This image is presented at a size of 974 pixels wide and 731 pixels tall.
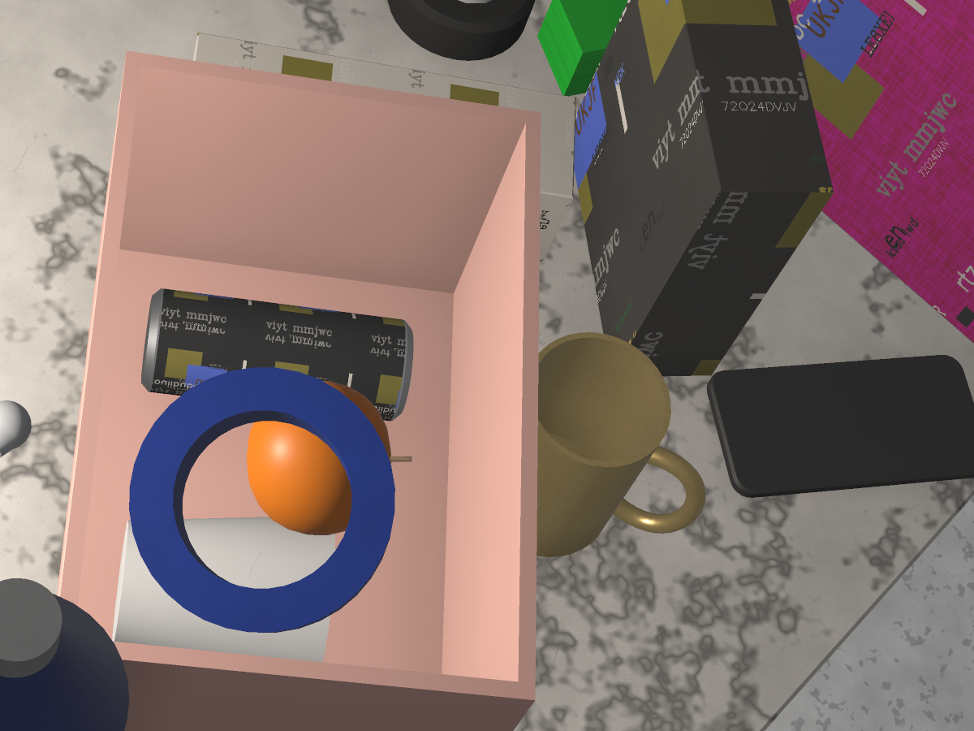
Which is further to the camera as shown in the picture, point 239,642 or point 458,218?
point 458,218

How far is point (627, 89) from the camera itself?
117.3 cm

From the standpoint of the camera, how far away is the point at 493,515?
1024 mm

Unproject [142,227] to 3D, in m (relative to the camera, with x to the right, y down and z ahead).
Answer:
(-0.180, -0.072, 1.154)

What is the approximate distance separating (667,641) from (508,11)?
0.377 metres

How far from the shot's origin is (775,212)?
3.507 ft

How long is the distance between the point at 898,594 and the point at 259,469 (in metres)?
1.049

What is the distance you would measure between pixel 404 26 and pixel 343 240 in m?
0.177

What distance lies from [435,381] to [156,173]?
0.615 feet

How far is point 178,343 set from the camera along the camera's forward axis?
3.606 feet

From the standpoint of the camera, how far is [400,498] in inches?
44.96

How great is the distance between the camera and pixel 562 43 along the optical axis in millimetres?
1277

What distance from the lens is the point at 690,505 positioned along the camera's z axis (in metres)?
1.099

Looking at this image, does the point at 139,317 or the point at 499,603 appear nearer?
the point at 499,603

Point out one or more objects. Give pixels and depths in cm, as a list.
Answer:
- mug (601, 423): 115.0 cm
- phone (844, 425): 121.8 cm

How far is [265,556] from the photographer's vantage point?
1021mm

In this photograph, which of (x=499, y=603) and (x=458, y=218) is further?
(x=458, y=218)

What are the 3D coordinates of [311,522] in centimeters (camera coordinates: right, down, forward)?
(-8.0, 7.2, 100.4)
